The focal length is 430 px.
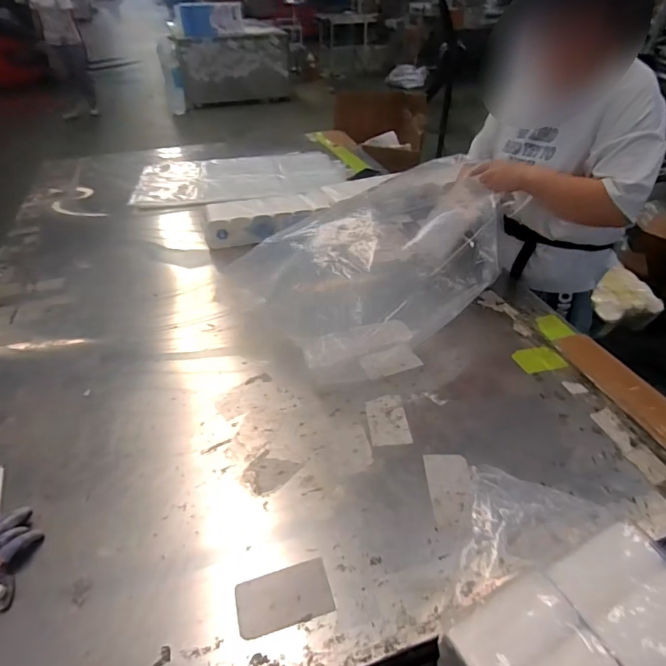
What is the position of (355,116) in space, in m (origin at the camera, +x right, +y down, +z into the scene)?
(0.114, -1.110, 2.251)

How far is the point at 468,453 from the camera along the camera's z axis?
787 mm

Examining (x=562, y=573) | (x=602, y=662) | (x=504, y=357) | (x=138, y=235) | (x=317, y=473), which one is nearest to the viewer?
(x=602, y=662)

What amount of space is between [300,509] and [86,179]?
174.2 cm

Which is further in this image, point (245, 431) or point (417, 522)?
point (245, 431)

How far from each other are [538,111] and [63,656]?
1.352 metres

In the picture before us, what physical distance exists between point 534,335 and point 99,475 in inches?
37.36

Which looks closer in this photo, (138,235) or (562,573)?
(562,573)

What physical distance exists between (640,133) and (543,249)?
0.323 metres

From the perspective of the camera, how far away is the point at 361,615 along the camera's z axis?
0.571 meters

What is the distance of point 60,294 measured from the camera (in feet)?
3.750

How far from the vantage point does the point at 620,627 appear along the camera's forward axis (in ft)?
1.417

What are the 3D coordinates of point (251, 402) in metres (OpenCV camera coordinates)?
(-0.162, 0.140, 0.868)

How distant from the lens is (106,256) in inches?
64.64

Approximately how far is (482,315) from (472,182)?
1.055 feet

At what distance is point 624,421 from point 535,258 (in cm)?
48.3

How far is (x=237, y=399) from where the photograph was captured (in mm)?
877

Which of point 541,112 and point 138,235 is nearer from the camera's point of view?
point 541,112

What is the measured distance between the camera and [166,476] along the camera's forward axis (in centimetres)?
75.3

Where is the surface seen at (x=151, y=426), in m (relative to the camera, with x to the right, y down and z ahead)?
(-0.350, 0.180, 0.836)

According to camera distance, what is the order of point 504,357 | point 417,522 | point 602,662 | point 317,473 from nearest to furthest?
1. point 602,662
2. point 417,522
3. point 317,473
4. point 504,357

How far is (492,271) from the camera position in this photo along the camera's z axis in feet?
3.220

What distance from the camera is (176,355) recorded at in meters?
0.985
